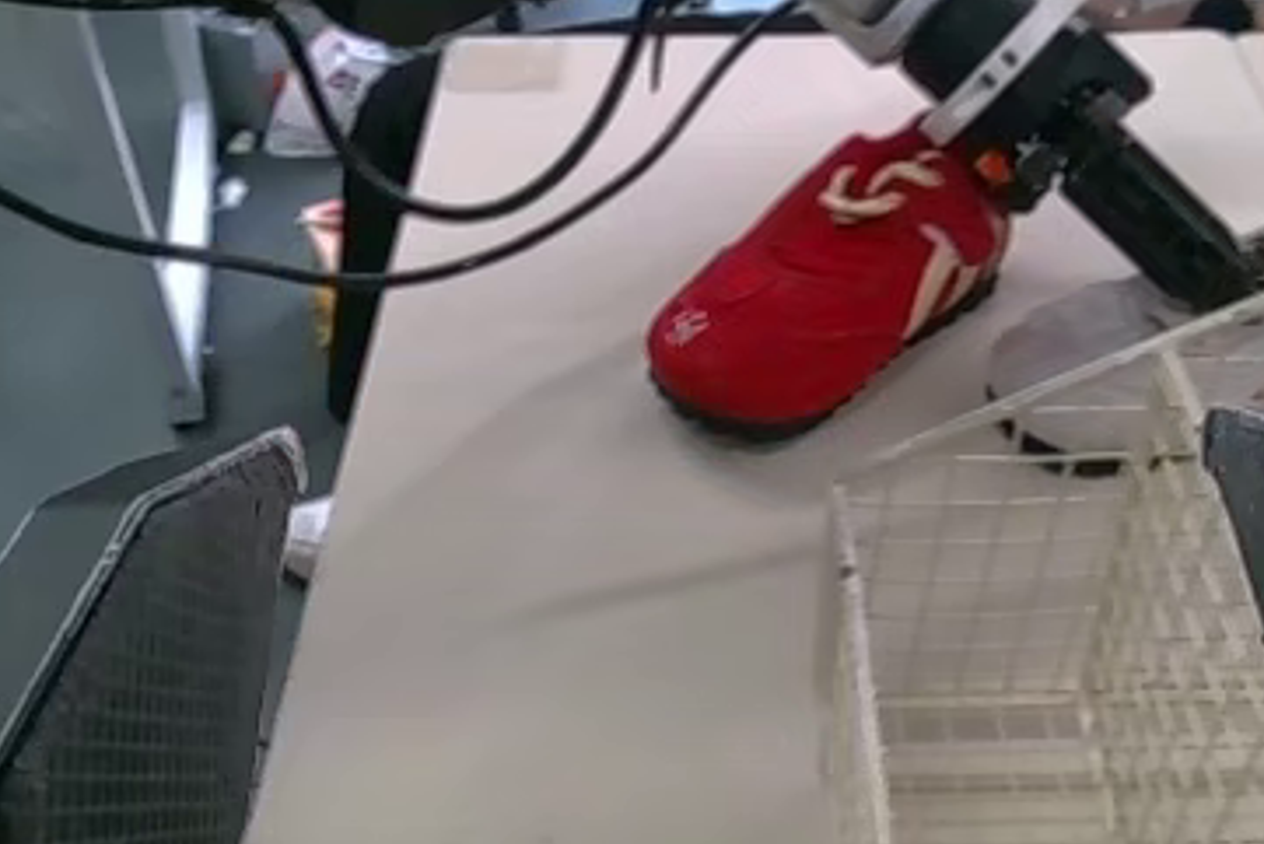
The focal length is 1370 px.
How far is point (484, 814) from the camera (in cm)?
35.4
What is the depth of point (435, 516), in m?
0.43
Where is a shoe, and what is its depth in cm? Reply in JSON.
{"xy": [887, 243], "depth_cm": 46.2}
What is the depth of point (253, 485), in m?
0.10
